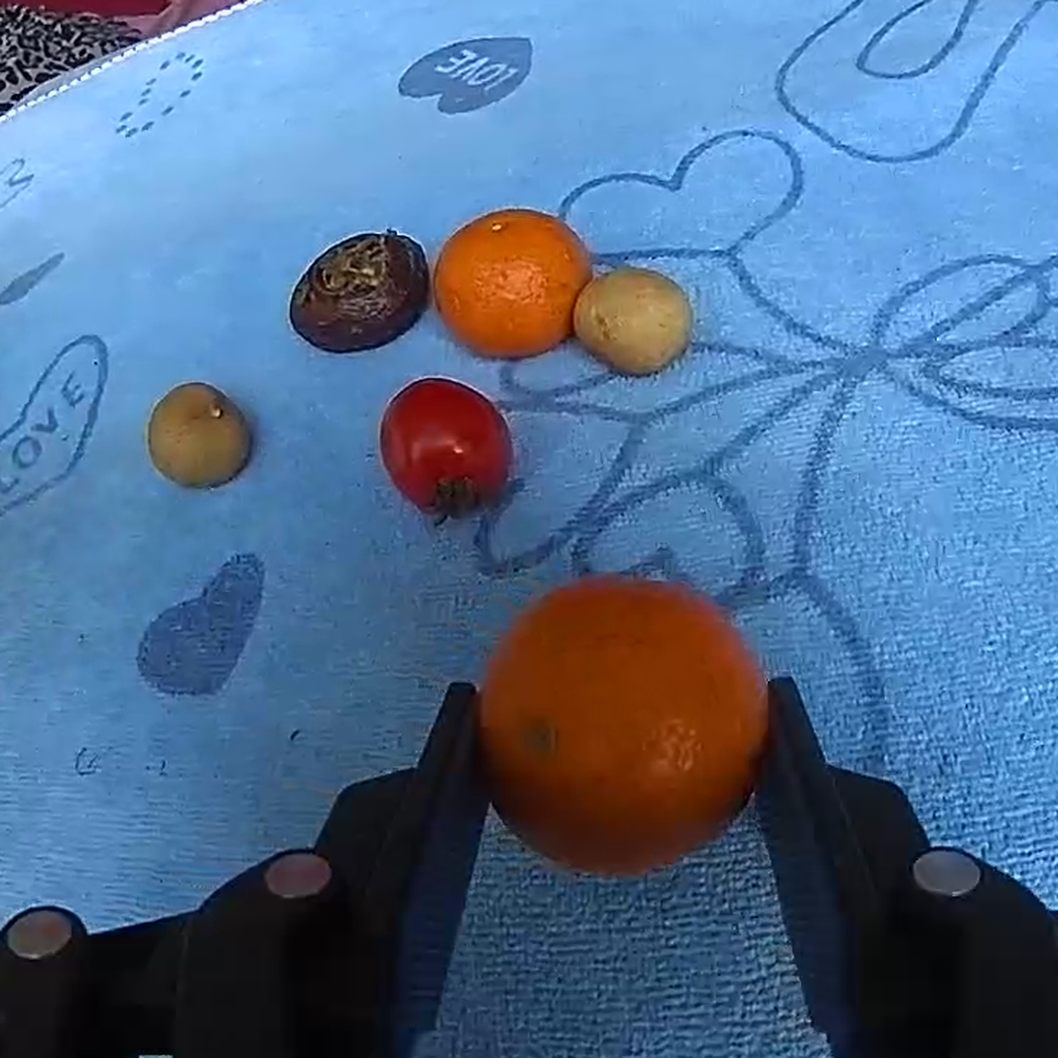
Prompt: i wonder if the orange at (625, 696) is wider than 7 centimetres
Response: no

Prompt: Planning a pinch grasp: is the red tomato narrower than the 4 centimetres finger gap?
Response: yes

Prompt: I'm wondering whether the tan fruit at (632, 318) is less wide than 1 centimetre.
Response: no

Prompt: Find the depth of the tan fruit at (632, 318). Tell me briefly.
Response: The camera is 19.9 centimetres from the tan fruit at (632, 318).

